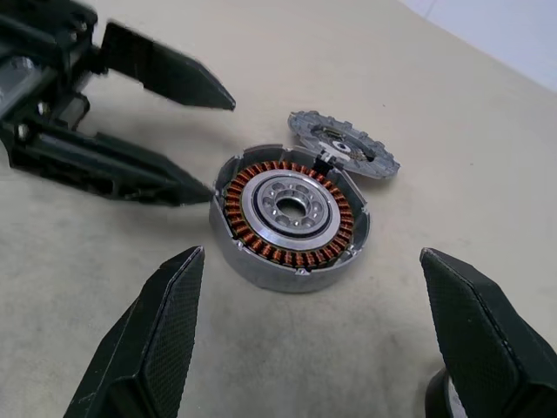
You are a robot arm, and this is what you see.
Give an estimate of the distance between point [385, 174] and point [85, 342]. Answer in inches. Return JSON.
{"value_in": 7.8}
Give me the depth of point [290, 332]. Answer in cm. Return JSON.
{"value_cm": 16.5}
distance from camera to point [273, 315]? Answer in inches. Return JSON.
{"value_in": 6.7}
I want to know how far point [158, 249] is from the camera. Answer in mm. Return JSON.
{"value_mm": 177}
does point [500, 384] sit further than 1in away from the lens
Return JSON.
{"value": true}
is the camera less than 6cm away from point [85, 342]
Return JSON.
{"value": false}
